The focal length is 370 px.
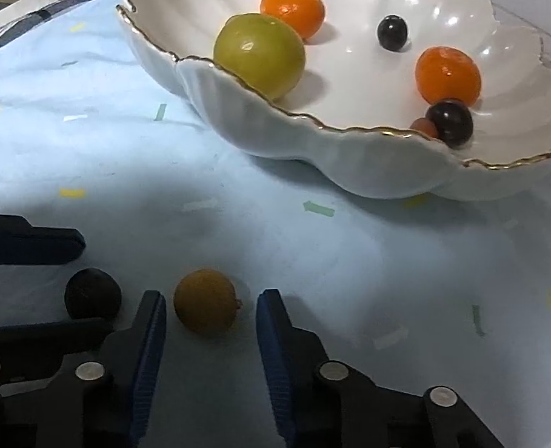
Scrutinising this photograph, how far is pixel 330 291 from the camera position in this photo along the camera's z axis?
14.2 centimetres

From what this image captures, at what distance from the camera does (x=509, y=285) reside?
15.4 centimetres

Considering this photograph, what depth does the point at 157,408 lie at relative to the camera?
0.108 metres

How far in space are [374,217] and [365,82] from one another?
0.108 metres

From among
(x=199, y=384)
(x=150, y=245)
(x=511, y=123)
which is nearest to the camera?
(x=199, y=384)

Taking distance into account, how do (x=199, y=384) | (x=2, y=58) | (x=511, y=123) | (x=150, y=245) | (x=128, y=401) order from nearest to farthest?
(x=128, y=401) → (x=199, y=384) → (x=150, y=245) → (x=511, y=123) → (x=2, y=58)

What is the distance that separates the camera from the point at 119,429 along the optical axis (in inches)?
2.51

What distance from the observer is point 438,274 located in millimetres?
153

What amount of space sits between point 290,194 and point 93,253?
88 mm

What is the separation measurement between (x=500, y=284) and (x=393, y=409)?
114mm

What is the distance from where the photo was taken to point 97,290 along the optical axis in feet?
0.390

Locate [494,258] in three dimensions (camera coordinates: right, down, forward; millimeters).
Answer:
(109, 18, 162)

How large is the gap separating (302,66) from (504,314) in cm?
15.4

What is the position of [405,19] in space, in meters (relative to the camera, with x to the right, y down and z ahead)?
(0.115, -0.165, 0.265)

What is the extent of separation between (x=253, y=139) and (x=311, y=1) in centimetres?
14.8

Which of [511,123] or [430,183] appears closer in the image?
[430,183]

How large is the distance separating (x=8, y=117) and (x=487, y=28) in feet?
1.129

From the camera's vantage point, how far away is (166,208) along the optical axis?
0.155m

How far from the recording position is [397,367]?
127 mm

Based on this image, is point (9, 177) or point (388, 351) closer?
point (388, 351)

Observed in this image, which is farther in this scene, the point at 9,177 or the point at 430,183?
the point at 9,177

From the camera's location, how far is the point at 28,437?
56 millimetres

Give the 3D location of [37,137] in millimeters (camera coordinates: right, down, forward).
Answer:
(-128, -47, 169)
